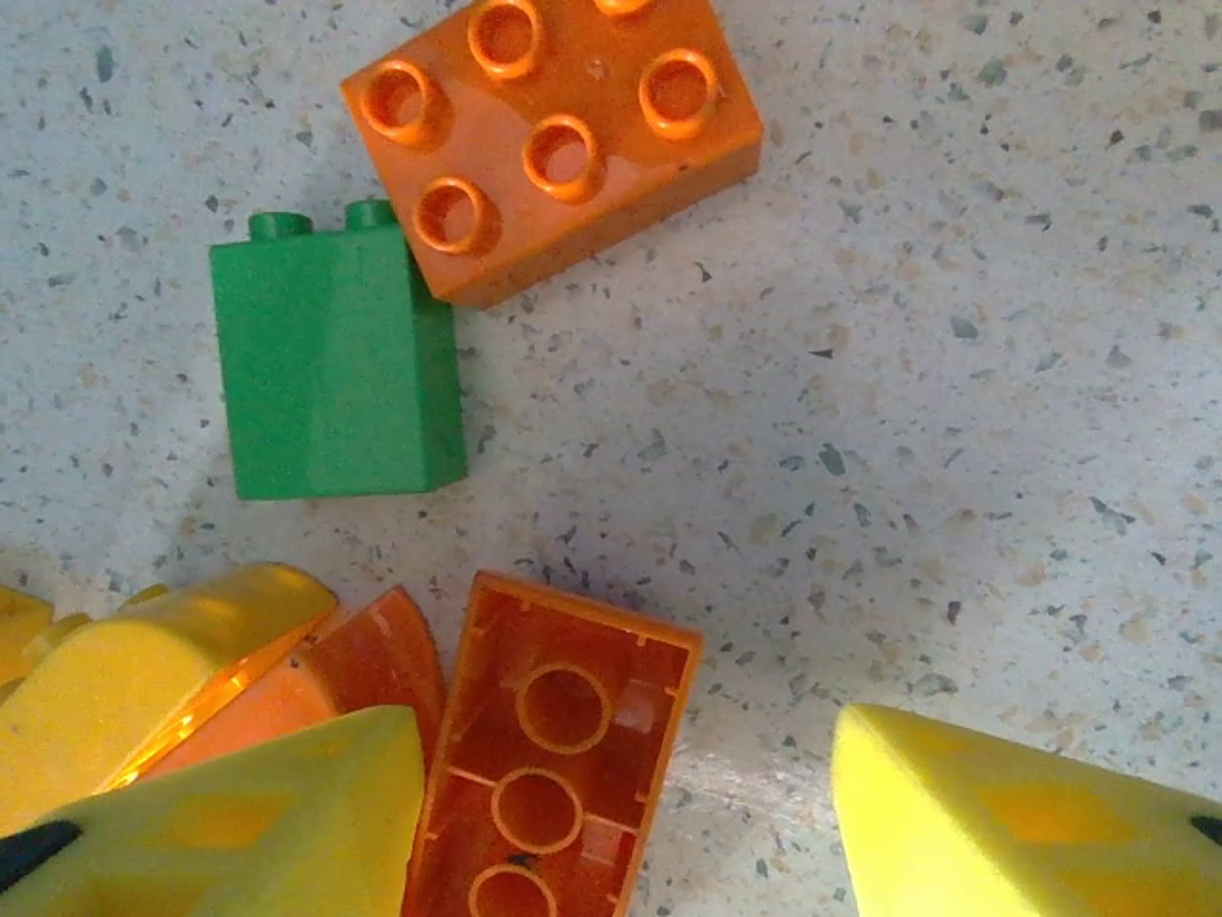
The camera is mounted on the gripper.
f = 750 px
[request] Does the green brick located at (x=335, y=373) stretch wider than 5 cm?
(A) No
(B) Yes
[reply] A
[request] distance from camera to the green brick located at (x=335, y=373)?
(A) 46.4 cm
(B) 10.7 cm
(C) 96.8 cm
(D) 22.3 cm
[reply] B
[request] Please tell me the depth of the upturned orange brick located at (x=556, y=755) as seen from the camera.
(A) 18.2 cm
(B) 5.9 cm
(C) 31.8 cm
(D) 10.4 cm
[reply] D
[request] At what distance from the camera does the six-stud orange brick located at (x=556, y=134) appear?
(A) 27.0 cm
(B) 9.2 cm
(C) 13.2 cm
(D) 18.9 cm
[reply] B
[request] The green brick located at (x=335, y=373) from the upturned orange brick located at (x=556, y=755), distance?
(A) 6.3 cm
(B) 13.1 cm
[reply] A
